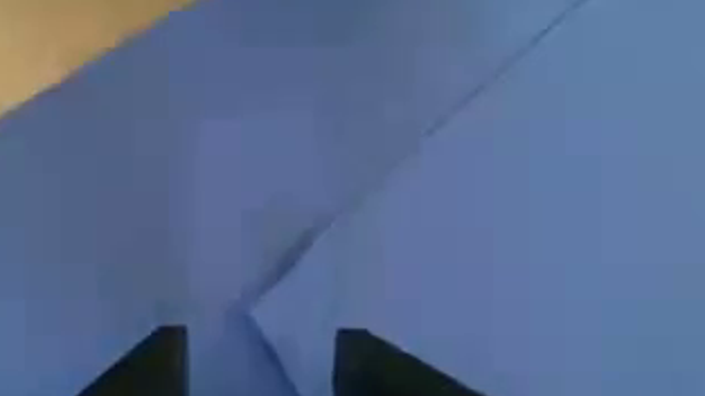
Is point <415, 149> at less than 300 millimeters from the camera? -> Yes
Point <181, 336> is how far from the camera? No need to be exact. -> Approximately 93 millimeters
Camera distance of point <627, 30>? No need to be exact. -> Approximately 159 millimeters
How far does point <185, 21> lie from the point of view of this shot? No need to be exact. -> Approximately 127 millimeters
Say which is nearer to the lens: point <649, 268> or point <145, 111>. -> Point <145, 111>
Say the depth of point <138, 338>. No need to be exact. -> Approximately 109 millimeters
